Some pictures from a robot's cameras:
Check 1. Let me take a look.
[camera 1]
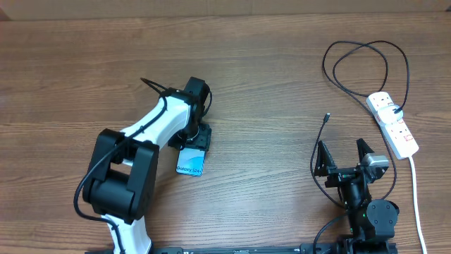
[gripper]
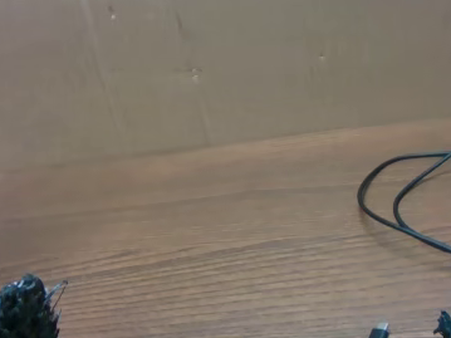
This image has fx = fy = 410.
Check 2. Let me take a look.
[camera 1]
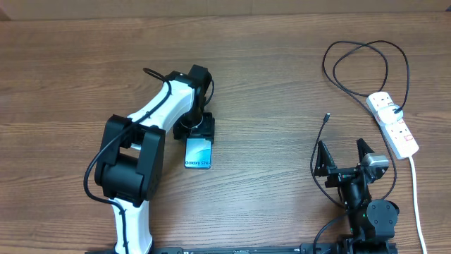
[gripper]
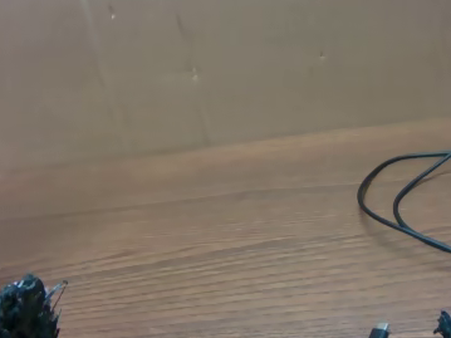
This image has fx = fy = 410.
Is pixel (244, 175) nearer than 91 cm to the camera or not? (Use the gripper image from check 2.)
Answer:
yes
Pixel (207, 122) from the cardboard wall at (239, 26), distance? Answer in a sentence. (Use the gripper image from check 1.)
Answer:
That's roughly 15.7 cm.
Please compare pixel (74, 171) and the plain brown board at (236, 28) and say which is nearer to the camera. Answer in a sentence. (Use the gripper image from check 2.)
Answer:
It looks like the plain brown board at (236, 28) is nearer.
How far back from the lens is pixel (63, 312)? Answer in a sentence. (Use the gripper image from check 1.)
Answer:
The depth is 39.6 cm.
